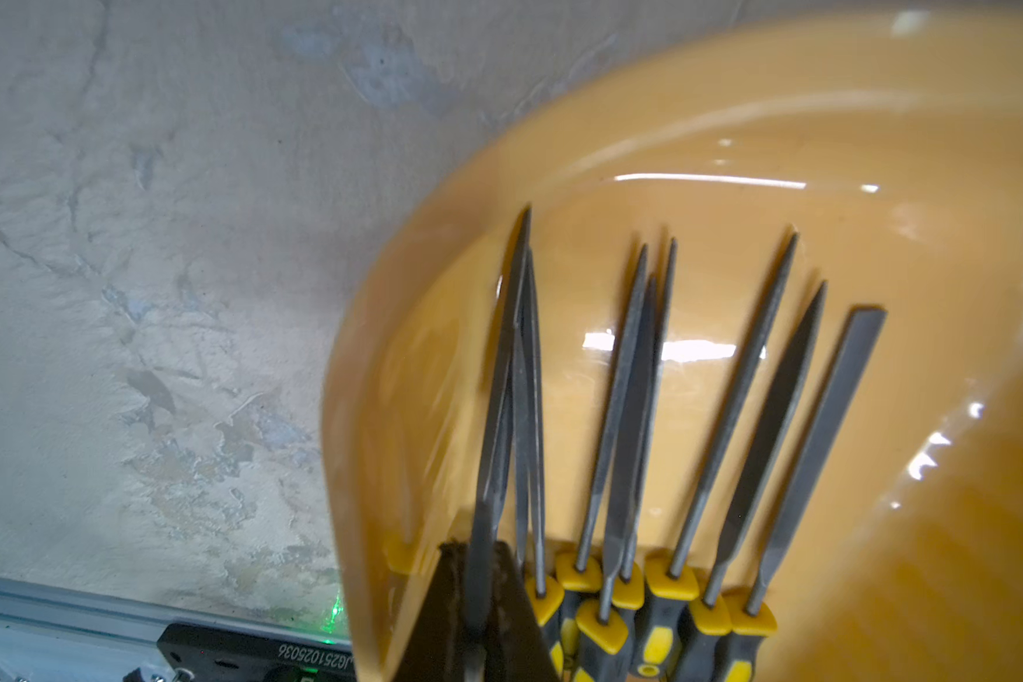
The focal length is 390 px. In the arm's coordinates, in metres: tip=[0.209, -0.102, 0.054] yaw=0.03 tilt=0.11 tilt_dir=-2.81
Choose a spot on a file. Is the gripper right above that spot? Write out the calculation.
File: at (505, 374)
Where the gripper would land: (495, 457)
Gap right in the picture ≈ 0.003 m
Gap up in the picture ≈ 0.030 m
Picture right, in the arm's axes = (cos(yaw), sin(yaw)) = (cos(0.03), sin(0.03)) = (1.000, 0.030)
Picture up, in the arm's axes = (-sin(yaw), cos(yaw)) = (-0.030, 1.000)
Move = gap right * picture right + gap up * picture up = 0.003 * (1.000, 0.030) + 0.030 * (-0.030, 1.000) = (0.002, 0.030) m
New position = tip + move = (0.209, -0.102) + (0.002, 0.030) = (0.211, -0.072) m
Distance to move = sqrt(0.002^2 + 0.030^2) = 0.030 m
Lined up (within 0.02 m)? 0.030 >= 0.02, so no
